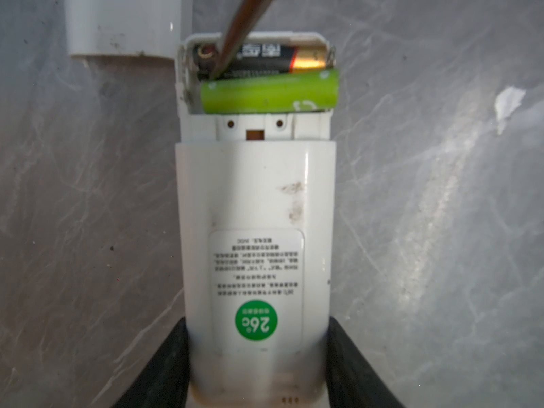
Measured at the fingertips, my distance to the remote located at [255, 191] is 2in.
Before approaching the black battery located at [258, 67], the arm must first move 0in right and 4in up.
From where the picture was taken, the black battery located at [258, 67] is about 3in away.
